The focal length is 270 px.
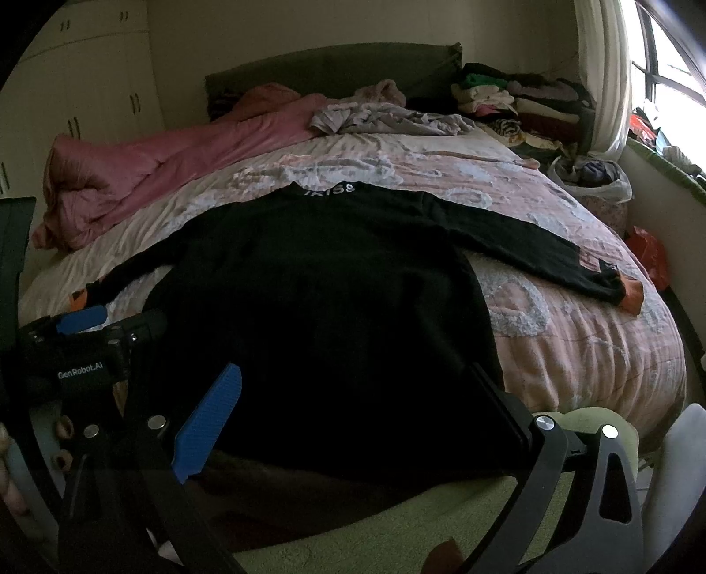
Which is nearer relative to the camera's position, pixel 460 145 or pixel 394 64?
pixel 460 145

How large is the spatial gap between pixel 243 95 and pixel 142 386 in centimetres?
225.2

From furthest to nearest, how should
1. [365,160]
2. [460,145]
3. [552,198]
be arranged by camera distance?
[460,145] > [365,160] > [552,198]

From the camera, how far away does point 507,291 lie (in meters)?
0.267

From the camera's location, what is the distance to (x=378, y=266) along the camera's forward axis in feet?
1.005

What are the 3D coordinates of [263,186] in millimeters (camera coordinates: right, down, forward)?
(-205, -241, 579)

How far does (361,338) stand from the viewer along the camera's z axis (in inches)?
9.56

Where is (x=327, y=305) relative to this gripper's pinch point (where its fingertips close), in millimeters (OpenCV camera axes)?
(-25, -20, 140)

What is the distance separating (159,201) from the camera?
723 mm

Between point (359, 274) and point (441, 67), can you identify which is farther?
point (441, 67)

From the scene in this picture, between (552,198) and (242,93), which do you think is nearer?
(552,198)

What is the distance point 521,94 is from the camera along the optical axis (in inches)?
45.25

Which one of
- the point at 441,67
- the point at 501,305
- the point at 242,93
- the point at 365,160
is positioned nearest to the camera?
the point at 501,305

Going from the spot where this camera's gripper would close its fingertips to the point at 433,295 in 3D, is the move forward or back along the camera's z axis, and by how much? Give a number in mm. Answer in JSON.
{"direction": "forward", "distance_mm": 139}

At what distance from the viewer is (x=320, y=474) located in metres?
0.192

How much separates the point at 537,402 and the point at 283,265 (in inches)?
12.41

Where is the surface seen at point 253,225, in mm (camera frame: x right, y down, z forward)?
(-158, -104, 410)

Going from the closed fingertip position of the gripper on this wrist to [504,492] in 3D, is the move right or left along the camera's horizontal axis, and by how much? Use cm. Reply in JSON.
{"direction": "right", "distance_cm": 11.0}

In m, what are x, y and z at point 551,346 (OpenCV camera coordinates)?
(0.203, 0.057, 0.214)

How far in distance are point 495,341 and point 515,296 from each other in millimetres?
66

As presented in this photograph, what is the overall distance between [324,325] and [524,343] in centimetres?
19.9

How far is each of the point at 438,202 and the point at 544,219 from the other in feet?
0.674

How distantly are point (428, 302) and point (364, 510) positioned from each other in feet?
0.658

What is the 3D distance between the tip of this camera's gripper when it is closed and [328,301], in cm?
14.8

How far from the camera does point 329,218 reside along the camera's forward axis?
1.323 ft

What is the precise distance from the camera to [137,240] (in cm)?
48.5

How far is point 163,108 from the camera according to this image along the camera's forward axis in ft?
5.998
